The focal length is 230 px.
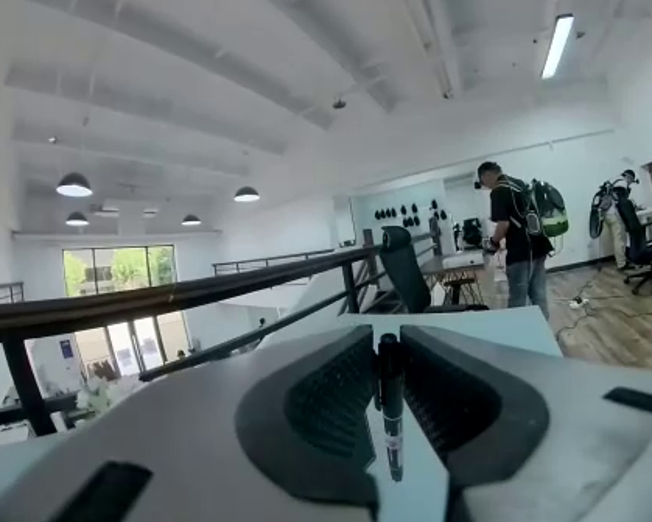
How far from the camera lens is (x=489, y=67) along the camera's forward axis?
2455 mm

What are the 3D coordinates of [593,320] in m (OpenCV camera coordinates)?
(2.365, 0.720, 1.324)

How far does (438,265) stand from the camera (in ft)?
6.449

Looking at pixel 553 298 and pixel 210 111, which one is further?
pixel 210 111

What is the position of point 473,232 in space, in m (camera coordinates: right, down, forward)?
(3.590, -0.587, 5.000)

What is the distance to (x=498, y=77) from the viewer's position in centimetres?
263.1

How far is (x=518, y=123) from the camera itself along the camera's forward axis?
8.996 feet

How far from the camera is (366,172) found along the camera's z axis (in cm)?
471.0

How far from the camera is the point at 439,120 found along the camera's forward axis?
3.604 meters

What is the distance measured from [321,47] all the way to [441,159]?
2.862 metres

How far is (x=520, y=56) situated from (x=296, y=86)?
392.5 centimetres

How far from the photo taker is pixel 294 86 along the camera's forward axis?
348.3 centimetres

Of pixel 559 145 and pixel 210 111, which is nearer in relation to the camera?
pixel 559 145

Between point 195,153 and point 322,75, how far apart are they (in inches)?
132.18

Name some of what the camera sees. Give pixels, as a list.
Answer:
- thin dark pen (389, 393)

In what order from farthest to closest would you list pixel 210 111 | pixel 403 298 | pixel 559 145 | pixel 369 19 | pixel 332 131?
1. pixel 332 131
2. pixel 210 111
3. pixel 559 145
4. pixel 369 19
5. pixel 403 298

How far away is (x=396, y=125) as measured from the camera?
413.2 cm

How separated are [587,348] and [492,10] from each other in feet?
12.636
